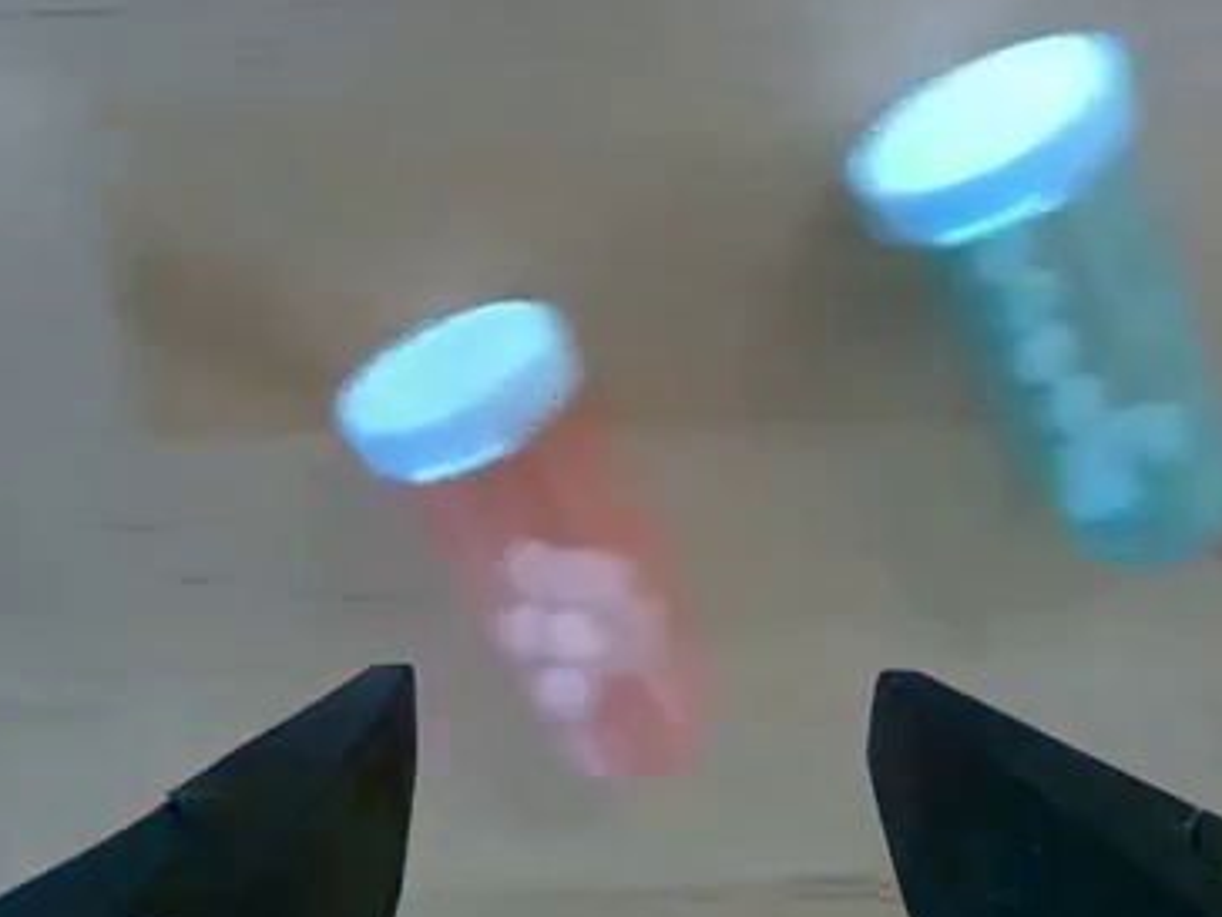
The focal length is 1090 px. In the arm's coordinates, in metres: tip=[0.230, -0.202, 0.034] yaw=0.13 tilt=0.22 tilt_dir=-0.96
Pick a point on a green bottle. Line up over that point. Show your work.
Green bottle: at (1065, 300)
Spot straight below the gripper: (599, 474)
Gap right in the picture ~ 0.059 m
Gap up in the picture ~ 0.026 m
Picture right, in the arm's axes = (cos(yaw), sin(yaw)) = (cos(0.13), sin(0.13)) = (0.992, 0.130)
Picture up, in the arm's axes = (-sin(yaw), cos(yaw)) = (-0.130, 0.992)
Move = gap right * picture right + gap up * picture up = 0.059 * (0.992, 0.130) + 0.026 * (-0.130, 0.992) = (0.055, 0.033) m
Goal = tip + move = (0.230, -0.202) + (0.055, 0.033) = (0.285, -0.169) m
Distance to move = sqrt(0.055**2 + 0.033**2) = 0.064 m
Lined up before moving (within 0.02 m)? 0.064 >= 0.02, so no
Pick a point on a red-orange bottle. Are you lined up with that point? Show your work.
Red-orange bottle: at (532, 572)
Spot straight below the gripper: (599, 474)
Gap right in the picture ~ -0.010 m
Gap up in the picture ~ -0.016 m
Picture right, in the arm's axes = (cos(yaw), sin(yaw)) = (cos(0.13), sin(0.13)) = (0.992, 0.130)
Picture up, in the arm's axes = (-sin(yaw), cos(yaw)) = (-0.130, 0.992)
Move = gap right * picture right + gap up * picture up = -0.010 * (0.992, 0.130) + (-0.016) * (-0.130, 0.992) = (-0.008, -0.017) m
Goal = tip + move = (0.230, -0.202) + (-0.008, -0.017) = (0.222, -0.219) m
Distance to move = sqrt((-0.008)**2 + (-0.017)**2) = 0.019 m
Lined up (within 0.02 m)? 0.019 < 0.02, so yes
